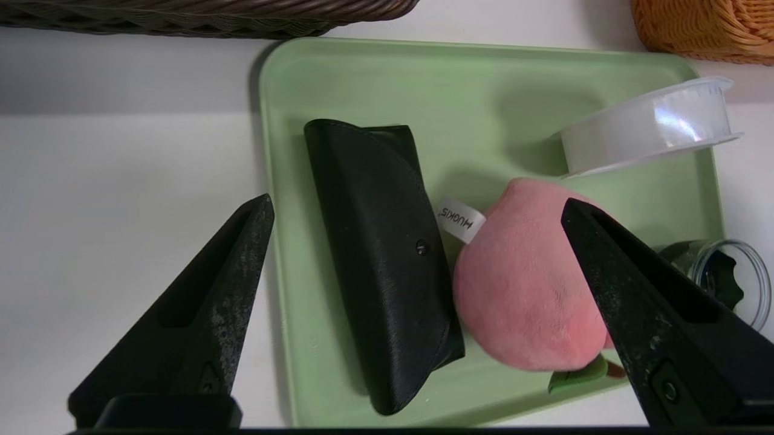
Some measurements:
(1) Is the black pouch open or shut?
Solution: Snapped shut.
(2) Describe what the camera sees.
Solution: A pale green tray sits on a white surface, holding a black pouch, a pink plush fruit, a white plastic tub and a clear glass container. Parts of two woven baskets show at the top, and the dark jaws of a gripper reach in from both sides.
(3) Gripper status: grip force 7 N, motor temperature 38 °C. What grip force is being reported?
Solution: The reported grip force is 7 N.
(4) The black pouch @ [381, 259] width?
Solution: 67 mm
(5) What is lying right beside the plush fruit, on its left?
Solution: A black pouch is lying to the left of the plush fruit.
